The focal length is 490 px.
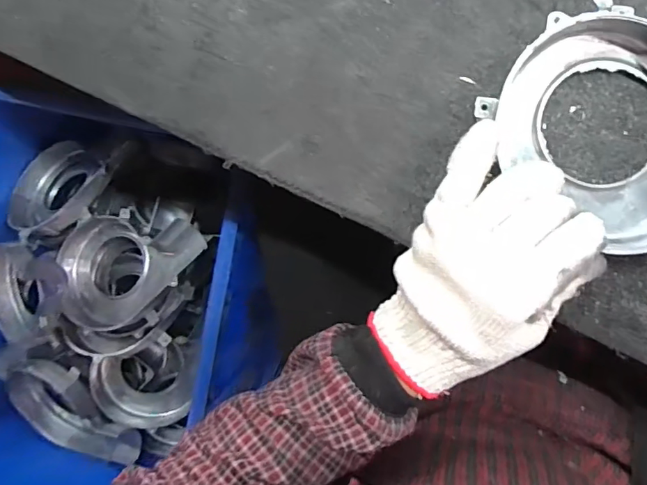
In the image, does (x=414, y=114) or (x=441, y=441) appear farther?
(x=441, y=441)

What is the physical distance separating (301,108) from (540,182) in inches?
6.79

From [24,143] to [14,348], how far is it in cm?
29.7

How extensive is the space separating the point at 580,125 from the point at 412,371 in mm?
200

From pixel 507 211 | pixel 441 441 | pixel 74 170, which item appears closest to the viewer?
pixel 507 211

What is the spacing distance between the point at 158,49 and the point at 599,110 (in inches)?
12.46

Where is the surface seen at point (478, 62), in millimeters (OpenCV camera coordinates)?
(107, -125, 313)

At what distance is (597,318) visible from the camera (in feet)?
1.048

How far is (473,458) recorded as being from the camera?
0.355 meters

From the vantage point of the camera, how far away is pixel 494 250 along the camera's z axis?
27.6 cm

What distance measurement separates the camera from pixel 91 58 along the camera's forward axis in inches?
15.00

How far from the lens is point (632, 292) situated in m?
0.313

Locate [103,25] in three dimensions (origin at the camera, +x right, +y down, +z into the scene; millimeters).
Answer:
(-159, -163, 376)

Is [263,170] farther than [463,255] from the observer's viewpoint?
Yes

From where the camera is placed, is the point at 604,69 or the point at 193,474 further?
the point at 193,474

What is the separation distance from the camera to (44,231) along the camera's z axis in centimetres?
70.8

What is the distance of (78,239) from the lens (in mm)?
714

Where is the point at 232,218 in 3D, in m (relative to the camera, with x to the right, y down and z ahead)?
(-0.095, -0.029, 0.561)

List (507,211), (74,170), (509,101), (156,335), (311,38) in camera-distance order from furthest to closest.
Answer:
(74,170)
(156,335)
(311,38)
(509,101)
(507,211)

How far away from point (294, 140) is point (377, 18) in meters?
0.104

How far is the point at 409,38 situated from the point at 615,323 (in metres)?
0.244

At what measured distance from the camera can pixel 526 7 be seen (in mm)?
301

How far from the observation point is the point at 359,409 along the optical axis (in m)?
0.316
